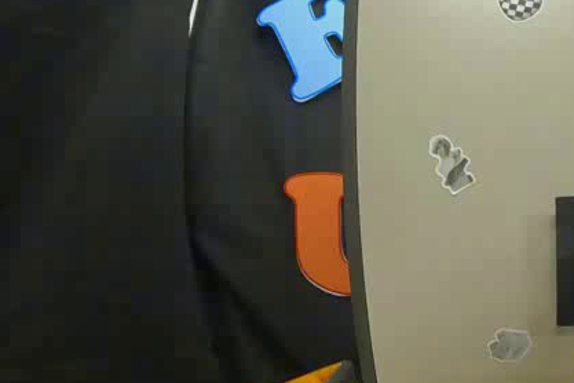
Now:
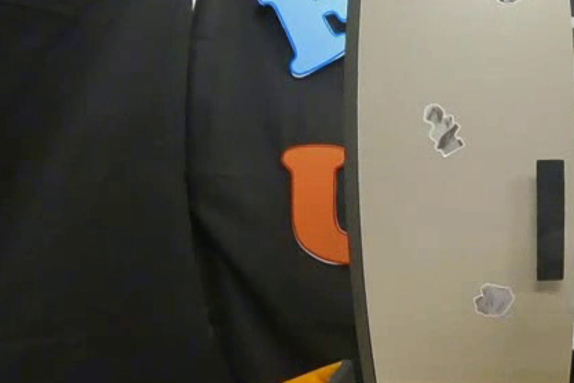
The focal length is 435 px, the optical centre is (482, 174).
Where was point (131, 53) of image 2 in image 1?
[124, 80]
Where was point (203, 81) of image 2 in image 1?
[194, 108]
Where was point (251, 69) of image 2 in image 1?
[251, 93]
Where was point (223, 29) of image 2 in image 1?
[222, 52]
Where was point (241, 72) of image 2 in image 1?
[241, 96]
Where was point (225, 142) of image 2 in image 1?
[216, 168]
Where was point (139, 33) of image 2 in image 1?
[132, 61]
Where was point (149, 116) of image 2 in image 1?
[143, 142]
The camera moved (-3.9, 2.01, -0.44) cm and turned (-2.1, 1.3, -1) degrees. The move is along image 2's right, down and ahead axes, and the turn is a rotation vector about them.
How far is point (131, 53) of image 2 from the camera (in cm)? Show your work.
Match in image 1: (124, 80)
Lens distortion: too large to triangulate
Depth by eye ≈ 61.0 cm
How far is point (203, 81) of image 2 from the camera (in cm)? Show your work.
Match in image 1: (194, 108)
Lens distortion: too large to triangulate
Depth by eye ≈ 69.4 cm
